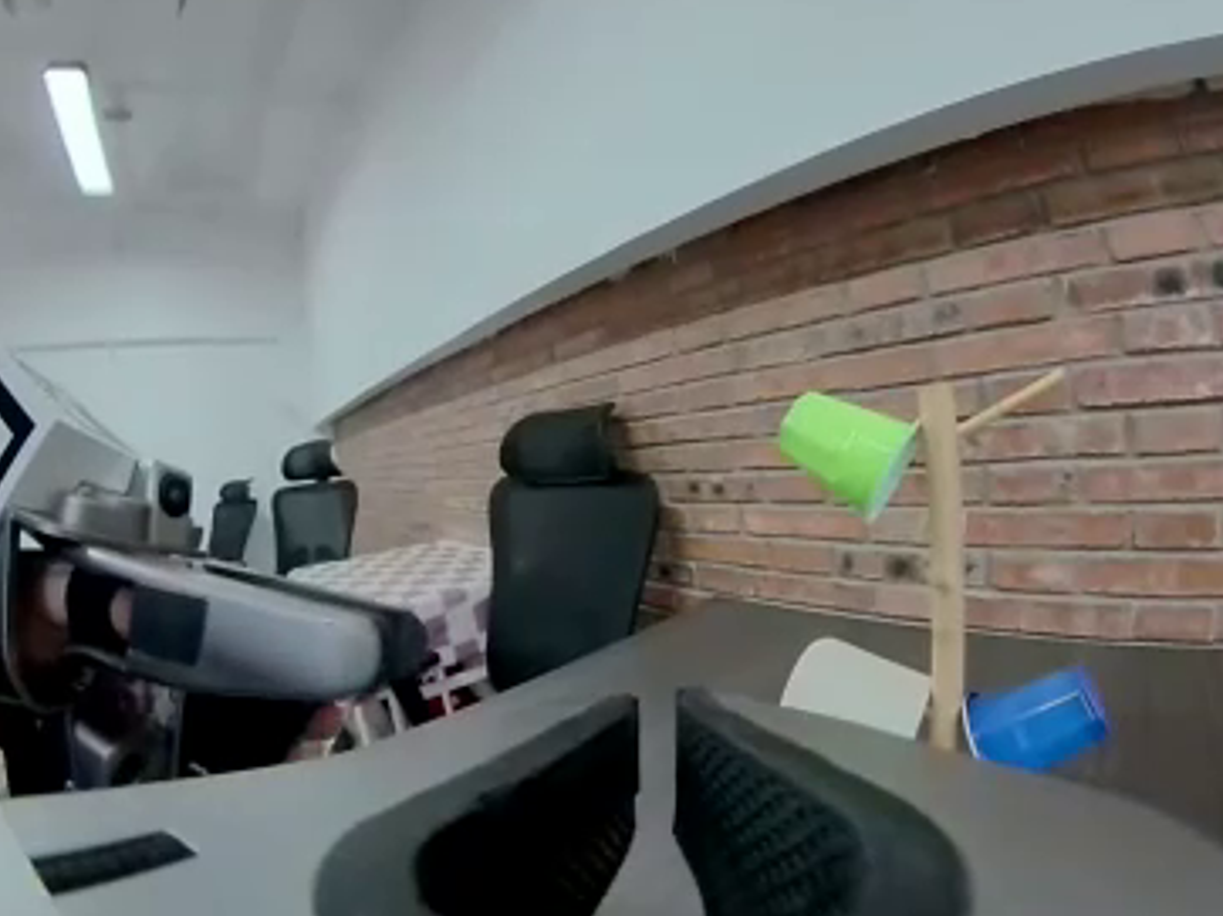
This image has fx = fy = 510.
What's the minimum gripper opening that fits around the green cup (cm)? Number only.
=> 5.8
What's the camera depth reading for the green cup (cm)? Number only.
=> 30.8
